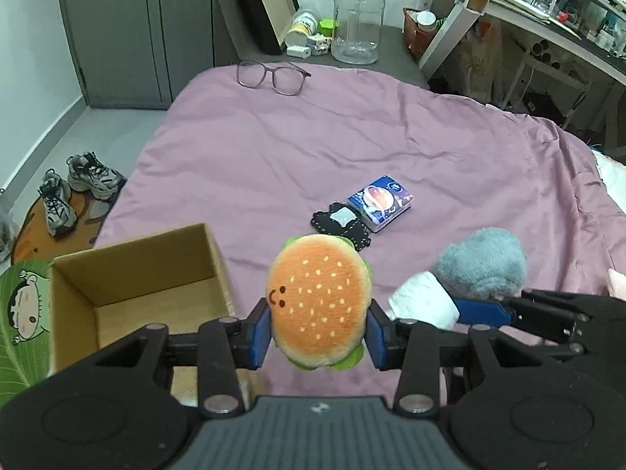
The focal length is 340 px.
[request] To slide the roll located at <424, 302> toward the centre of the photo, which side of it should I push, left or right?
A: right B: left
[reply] A
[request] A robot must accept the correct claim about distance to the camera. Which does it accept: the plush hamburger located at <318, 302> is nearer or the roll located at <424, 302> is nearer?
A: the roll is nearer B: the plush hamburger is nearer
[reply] B
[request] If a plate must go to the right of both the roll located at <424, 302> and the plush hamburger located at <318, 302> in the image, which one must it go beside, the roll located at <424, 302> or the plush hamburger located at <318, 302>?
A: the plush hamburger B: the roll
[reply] B
